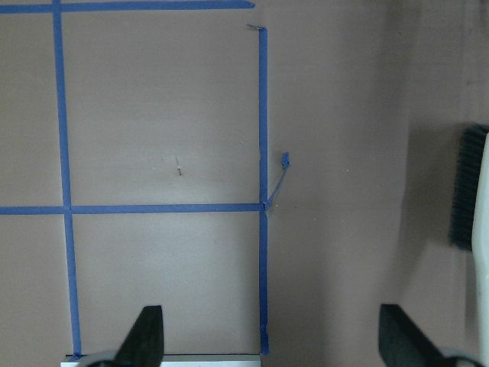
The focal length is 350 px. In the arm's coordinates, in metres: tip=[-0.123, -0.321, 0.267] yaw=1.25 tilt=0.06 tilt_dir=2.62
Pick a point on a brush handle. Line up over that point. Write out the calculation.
Brush handle: at (479, 248)
Going straight down, the gripper lands at: (255, 219)
Gap right in the picture ~ 0.242 m
Gap up in the picture ~ -0.029 m
Picture right, in the arm's axes = (cos(yaw), sin(yaw)) = (cos(1.25), sin(1.25)) = (0.315, 0.949)
Picture up, in the arm's axes = (-sin(yaw), cos(yaw)) = (-0.949, 0.315)
Move = gap right * picture right + gap up * picture up = 0.242 * (0.315, 0.949) + (-0.029) * (-0.949, 0.315) = (0.104, 0.221) m
Target = tip + move = (-0.123, -0.321) + (0.104, 0.221) = (-0.019, -0.100) m
Length of the move = sqrt(0.104**2 + 0.221**2) = 0.244 m
Lined up before the move (within 0.02 m)? 0.244 >= 0.02, so no
